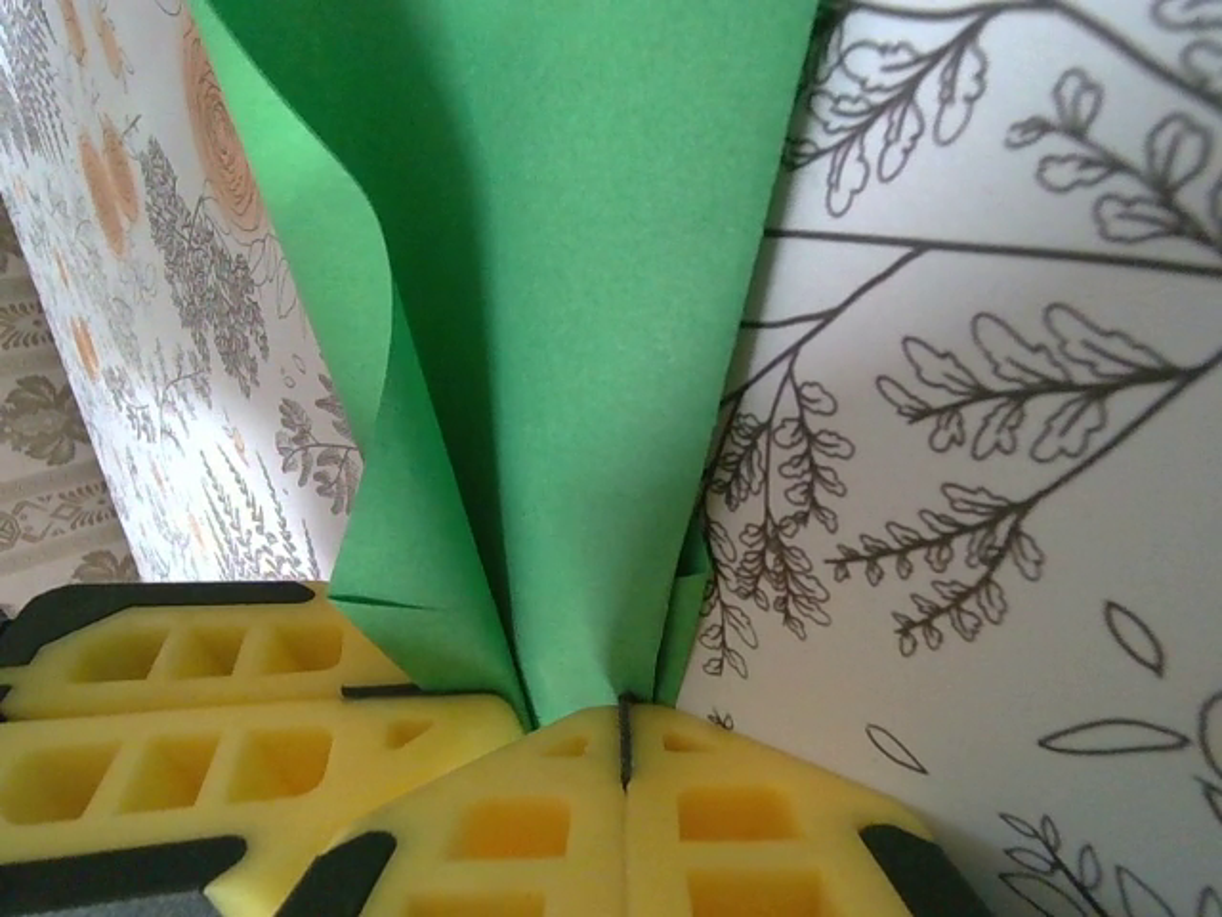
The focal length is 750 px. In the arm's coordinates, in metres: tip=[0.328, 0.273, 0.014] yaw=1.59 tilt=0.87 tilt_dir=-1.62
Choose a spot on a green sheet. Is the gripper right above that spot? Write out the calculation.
Green sheet: at (548, 167)
Going straight down, the gripper lands at: (640, 733)
Error right in the image ~ -0.002 m
Error up in the image ~ 0.068 m
Image right, in the arm's axes = (cos(yaw), sin(yaw)) = (cos(1.59), sin(1.59)) = (-0.019, 1.000)
Image up, in the arm's axes = (-sin(yaw), cos(yaw)) = (-1.000, -0.019)
Move = error right * image right + error up * image up = -0.002 * (-0.019, 1.000) + 0.068 * (-1.000, -0.019) = (-0.068, -0.003) m
Goal = tip + move = (0.328, 0.273) + (-0.068, -0.003) = (0.260, 0.270) m
Distance to move = sqrt((-0.068)**2 + (-0.003)**2) = 0.068 m
Lined up (within 0.02 m)? 0.068 >= 0.02, so no
